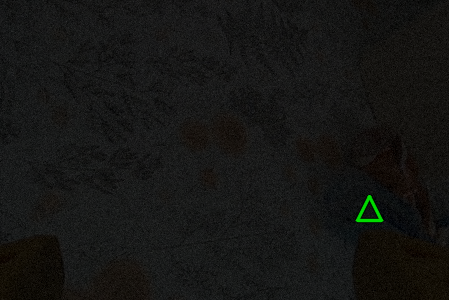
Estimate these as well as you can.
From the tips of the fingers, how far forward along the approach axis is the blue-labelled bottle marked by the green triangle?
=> 0.253 meters
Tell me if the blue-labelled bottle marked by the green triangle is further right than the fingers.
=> yes
